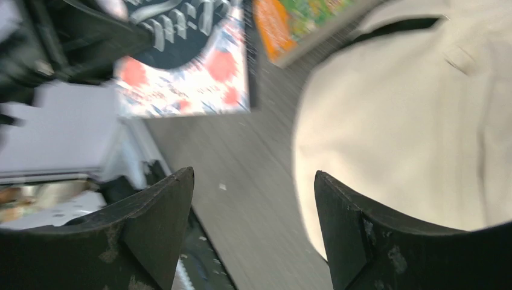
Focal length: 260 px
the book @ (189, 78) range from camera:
22 cm
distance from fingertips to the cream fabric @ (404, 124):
21 cm
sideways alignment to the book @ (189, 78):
6 cm left
